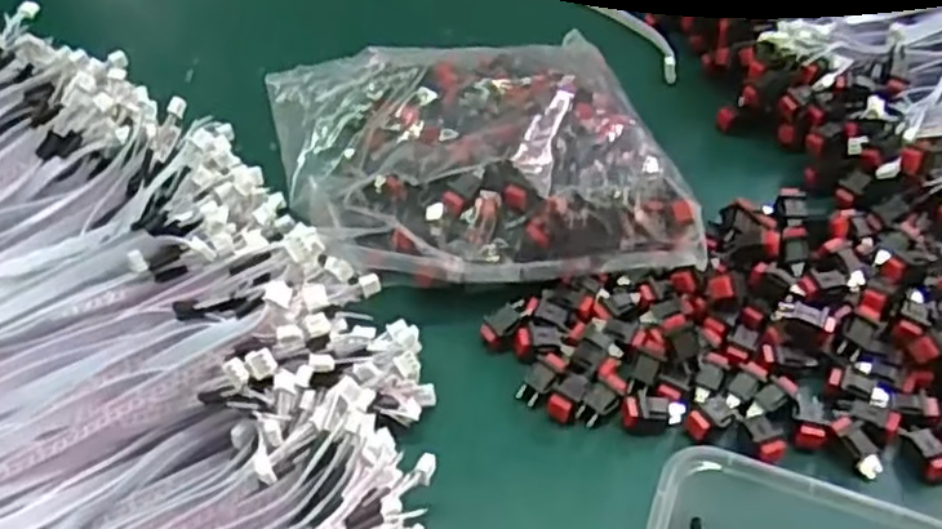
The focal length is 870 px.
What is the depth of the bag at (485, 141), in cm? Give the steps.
Endpoints: (289, 204), (681, 174)
Real span ≈ 20.4 cm
Apparent span = √((681 − 289)² + (204 − 174)²) = 393 px
Depth = focal length × real span / apparent span = 870 × 20.4 / 393 = 45.2 cm
